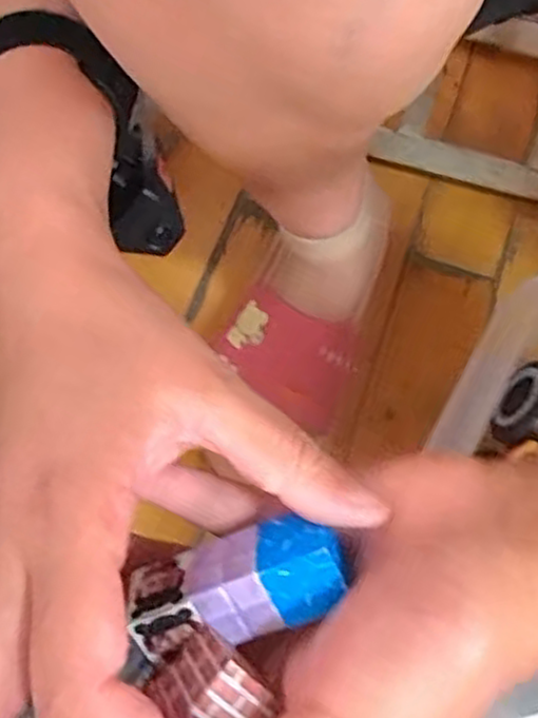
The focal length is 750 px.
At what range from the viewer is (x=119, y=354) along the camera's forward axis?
0.683 ft

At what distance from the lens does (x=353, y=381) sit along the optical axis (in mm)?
577

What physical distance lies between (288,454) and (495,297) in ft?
1.48

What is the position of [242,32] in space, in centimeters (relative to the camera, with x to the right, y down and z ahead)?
(-0.7, -8.6, 18.9)

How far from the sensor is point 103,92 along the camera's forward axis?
10.99 inches

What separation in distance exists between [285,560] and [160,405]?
0.174 ft

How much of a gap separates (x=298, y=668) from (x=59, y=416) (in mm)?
88

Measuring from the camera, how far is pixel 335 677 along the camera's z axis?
186 mm

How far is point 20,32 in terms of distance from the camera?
0.28 m

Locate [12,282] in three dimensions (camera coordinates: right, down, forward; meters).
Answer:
(-0.079, -0.024, 0.224)

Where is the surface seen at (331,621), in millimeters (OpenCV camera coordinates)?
(16, 66, 201)

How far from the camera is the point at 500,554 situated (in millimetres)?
189

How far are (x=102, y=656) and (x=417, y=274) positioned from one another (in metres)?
0.49

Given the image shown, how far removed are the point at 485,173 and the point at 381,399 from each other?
22.4 cm

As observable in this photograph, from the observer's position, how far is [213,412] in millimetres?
209

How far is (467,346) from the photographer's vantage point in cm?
59.9

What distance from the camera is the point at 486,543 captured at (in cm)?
19.2
